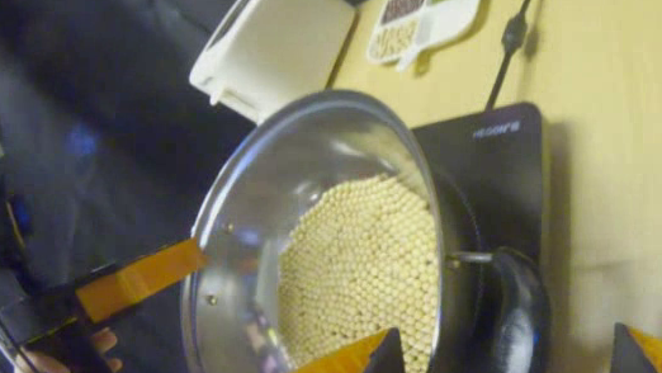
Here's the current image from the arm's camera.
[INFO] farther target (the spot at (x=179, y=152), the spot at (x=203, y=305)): The spot at (x=179, y=152)
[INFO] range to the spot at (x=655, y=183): 7.8in
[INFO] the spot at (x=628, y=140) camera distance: 8.7in
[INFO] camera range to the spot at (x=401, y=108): 16.6in
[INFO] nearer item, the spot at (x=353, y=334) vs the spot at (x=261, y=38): The spot at (x=353, y=334)
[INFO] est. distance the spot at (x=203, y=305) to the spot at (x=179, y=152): 19.3in
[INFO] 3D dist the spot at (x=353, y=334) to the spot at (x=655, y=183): 9.4in
